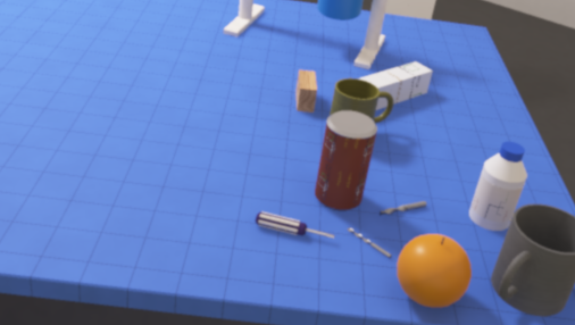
Q: Not the pixel distance, the real one: how far is the bottle near <499, 189> from the screwdriver near <285, 224>? Give it in meters. Leave out the unit.
A: 0.284
Q: What's the depth to the spot at <359, 151>? Give it in meters. Leave out the unit.
A: 0.882
Q: depth from camera for the screwdriver near <285, 224>
Give it in meters. Leave out the unit.
A: 0.876
Q: Depth comparison between the spot at <409, 77> and the bottle near <499, 189>: which is farther?
A: spot at <409, 77>
